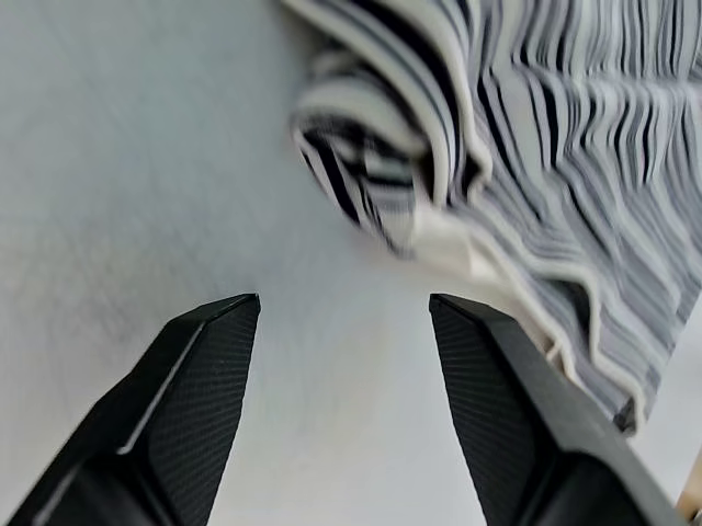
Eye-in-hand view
Question: Can you tell how far the spot at column 44, row 273 is from the camera in centimetres?
Answer: 8.2 centimeters

Question: Can you tell how far the spot at column 346, row 313 is from the camera in centimetres?
Answer: 13.0 centimeters

Question: Can you tell how far the spot at column 54, row 332 is from the camera in centimetres?
Answer: 8.5 centimeters

Question: Can you tell how far the spot at column 131, row 157 is from the camera in centimetres?
Answer: 8.6 centimeters

Question: Can you tell how far the spot at column 235, row 199 is from the camera in centimetres?
Answer: 10.0 centimeters

Question: Can you tell how far the spot at column 516, row 397 is from the camera in centimetres?
Answer: 5.5 centimeters

Question: I need the actual distance from the spot at column 131, row 157 to the spot at column 346, row 313, not the on-screen one. (in centimetres)
Answer: 8.3 centimeters

Question: Need depth of the spot at column 296, row 240 from the camera. (in centimetres)
Answer: 11.3 centimeters

